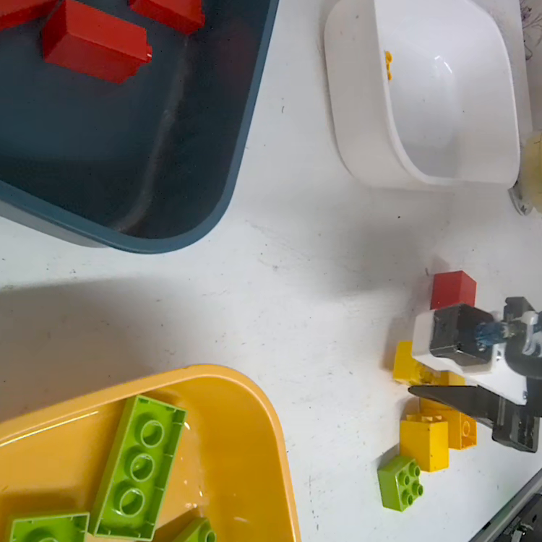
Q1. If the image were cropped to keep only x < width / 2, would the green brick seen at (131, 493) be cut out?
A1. no

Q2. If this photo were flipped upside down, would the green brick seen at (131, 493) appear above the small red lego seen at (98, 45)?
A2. yes

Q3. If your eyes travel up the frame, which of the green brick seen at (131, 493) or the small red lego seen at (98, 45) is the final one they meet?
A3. the small red lego

